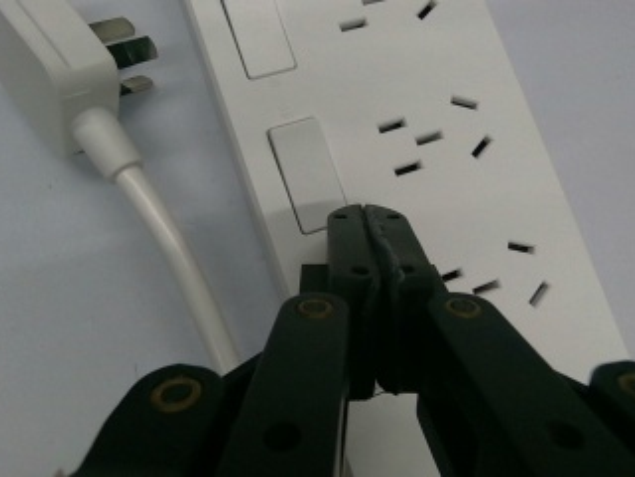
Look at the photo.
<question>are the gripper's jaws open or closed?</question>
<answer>the jaws look closed, with their tips pressed together.</answer>
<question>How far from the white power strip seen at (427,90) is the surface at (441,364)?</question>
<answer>8.3 centimeters</answer>
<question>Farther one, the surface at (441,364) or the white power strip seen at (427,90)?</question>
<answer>The white power strip seen at (427,90)</answer>
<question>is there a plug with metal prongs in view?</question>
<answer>yes, at the upper left</answer>
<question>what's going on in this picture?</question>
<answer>a black gripper is reaching over a white power strip on a pale surface, with a white plug and its cord lying off to the left.</answer>
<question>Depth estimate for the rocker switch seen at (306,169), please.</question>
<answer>11.4 centimeters</answer>
